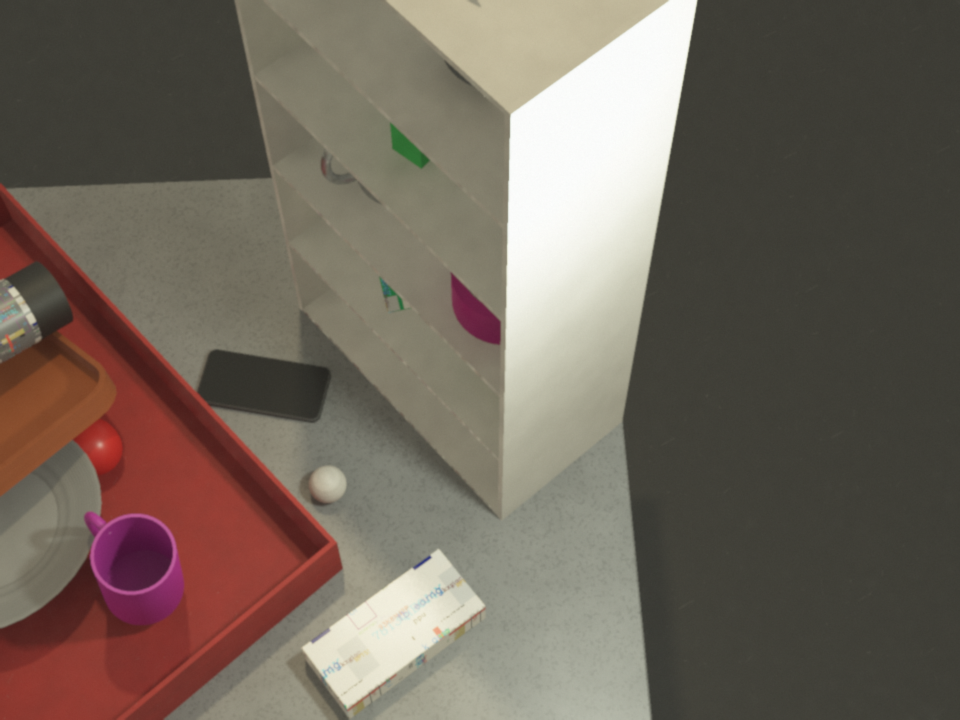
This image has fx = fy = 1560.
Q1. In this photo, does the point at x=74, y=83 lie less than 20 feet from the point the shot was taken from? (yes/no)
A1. Yes.

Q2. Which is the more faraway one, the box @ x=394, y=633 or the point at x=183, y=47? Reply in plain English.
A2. Probably the point at x=183, y=47.

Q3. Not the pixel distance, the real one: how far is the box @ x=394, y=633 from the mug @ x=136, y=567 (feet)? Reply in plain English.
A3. I get 0.9 feet.

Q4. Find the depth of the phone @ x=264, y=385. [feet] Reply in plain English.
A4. That's 5.7 feet.

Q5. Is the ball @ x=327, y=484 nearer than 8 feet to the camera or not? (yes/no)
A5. Yes.

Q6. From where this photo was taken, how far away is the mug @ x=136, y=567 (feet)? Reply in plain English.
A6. The depth is 5.2 feet.

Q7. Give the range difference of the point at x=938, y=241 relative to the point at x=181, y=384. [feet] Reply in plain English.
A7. Around 3.8 feet deeper.

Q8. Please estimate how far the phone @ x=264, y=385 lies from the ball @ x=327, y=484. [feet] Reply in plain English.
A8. My estimate is 0.5 feet.

